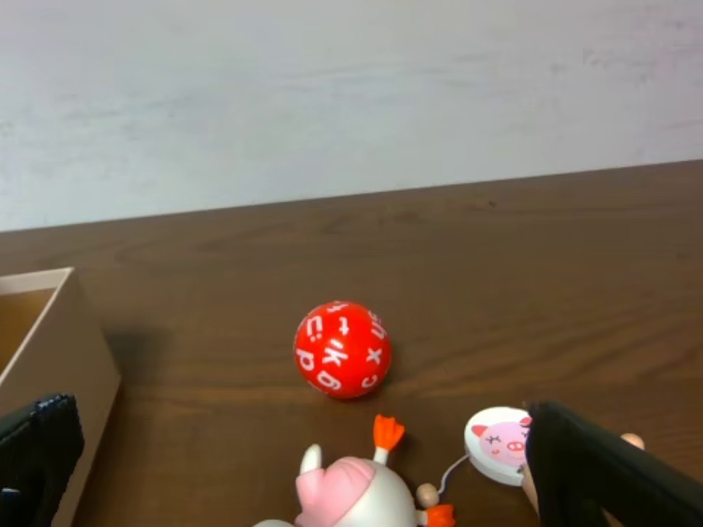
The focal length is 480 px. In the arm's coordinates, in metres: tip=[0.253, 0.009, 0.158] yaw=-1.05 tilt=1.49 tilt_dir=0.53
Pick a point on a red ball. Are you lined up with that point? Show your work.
Red ball: pixel (341, 343)
Where the gripper would land if lowered straight down: below the image
Offset right in the image ≈ 0.007 m
Offset up in the image ≈ 0.159 m
Image right, in the arm's axes = (cos(yaw), sin(yaw)) = (cos(-1.05), sin(-1.05)) = (0.498, -0.867)
Image up, in the arm's axes = (-sin(yaw), cos(yaw)) = (0.867, 0.498)
Move = offset right * image right + offset up * image up = 0.007 * (0.498, -0.867) + 0.159 * (0.867, 0.498) = (0.141, 0.073) m
Goal = tip + move = (0.253, 0.009) + (0.141, 0.073) = (0.394, 0.082) m
Length of the move = sqrt(0.141^2 + 0.073^2) = 0.159 m
Lined up (within 0.02 m)? 0.159 >= 0.02, so no
